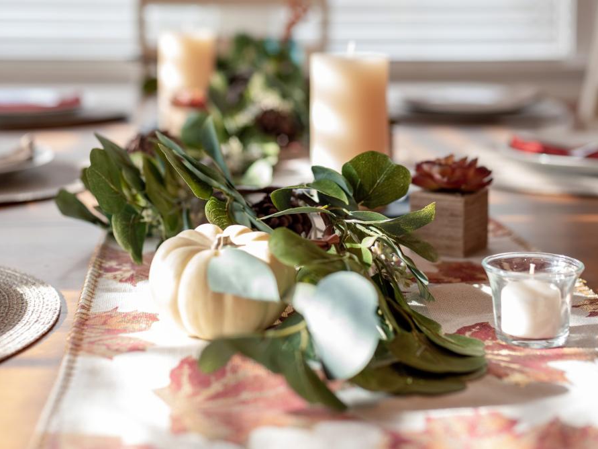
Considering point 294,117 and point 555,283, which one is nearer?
point 555,283

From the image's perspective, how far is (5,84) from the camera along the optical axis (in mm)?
2907

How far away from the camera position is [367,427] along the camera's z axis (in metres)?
0.43

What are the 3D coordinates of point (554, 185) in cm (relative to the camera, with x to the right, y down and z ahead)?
(36, -5, 113)

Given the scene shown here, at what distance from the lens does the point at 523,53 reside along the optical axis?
328 cm

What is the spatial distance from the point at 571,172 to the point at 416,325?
29.7 inches

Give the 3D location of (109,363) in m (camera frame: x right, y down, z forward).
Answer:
(-0.12, 0.09, 0.52)

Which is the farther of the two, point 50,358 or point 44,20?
point 44,20

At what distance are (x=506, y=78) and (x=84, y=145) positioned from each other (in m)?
2.13

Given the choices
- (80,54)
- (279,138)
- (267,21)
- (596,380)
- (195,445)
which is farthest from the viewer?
(80,54)

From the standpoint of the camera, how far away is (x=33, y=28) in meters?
3.09

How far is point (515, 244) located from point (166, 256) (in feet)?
1.42

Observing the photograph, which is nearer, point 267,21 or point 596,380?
point 596,380

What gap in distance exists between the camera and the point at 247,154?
1.20 meters

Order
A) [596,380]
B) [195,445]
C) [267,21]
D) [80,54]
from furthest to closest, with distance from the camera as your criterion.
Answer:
[80,54] > [267,21] > [596,380] > [195,445]

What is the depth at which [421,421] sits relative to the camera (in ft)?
1.45

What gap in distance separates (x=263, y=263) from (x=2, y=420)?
0.17m

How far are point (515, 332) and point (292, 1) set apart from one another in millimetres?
982

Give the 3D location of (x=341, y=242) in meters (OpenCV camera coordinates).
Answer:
(0.03, 0.01, 0.60)

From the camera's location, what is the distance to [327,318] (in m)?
0.45

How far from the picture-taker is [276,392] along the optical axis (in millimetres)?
476

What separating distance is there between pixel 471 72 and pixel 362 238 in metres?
2.69

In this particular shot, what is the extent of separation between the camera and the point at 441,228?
81cm
